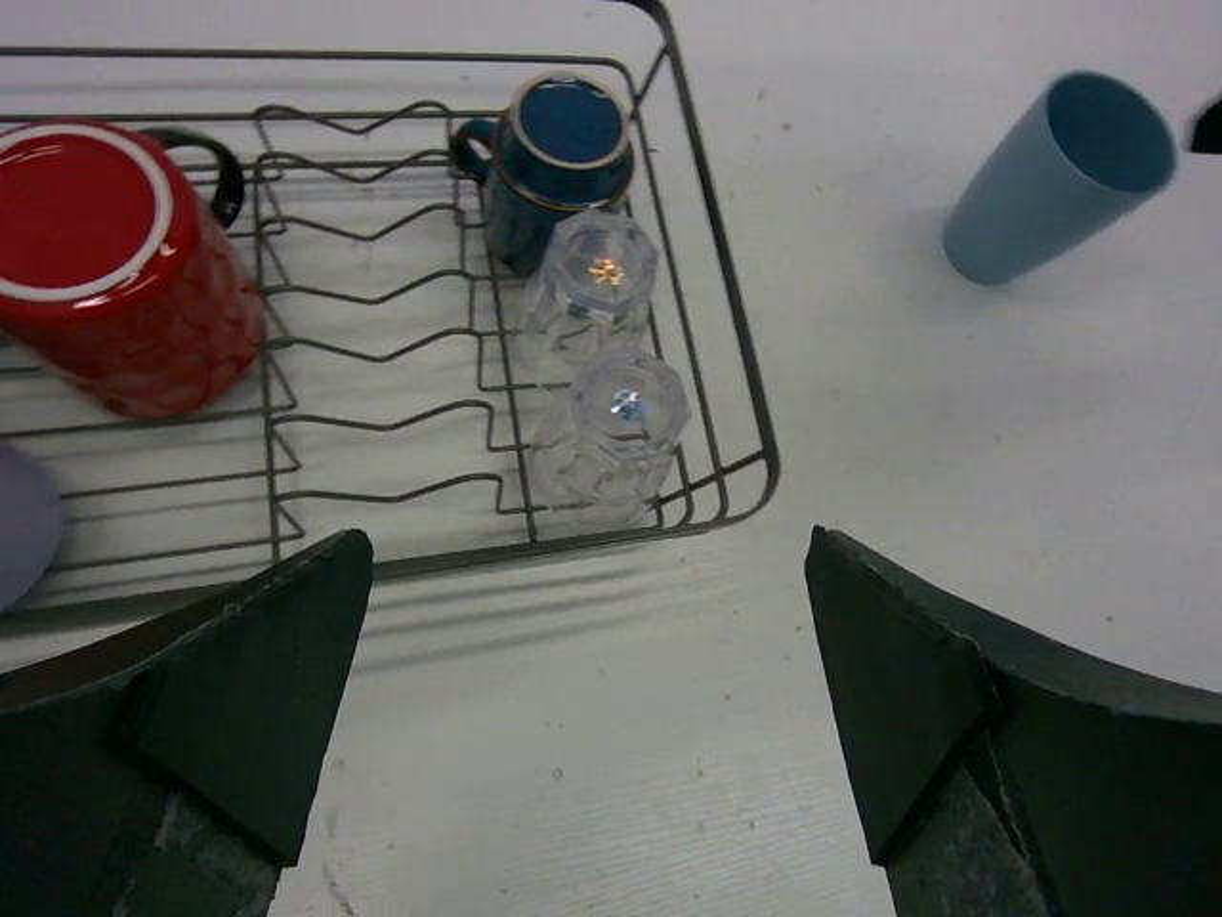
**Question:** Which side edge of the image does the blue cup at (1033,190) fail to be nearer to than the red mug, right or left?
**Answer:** left

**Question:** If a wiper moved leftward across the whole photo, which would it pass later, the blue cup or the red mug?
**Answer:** the red mug

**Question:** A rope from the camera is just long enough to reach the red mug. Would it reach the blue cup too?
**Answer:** no

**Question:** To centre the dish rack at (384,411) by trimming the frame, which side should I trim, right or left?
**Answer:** right

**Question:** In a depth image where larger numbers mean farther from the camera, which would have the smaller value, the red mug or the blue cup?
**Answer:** the red mug

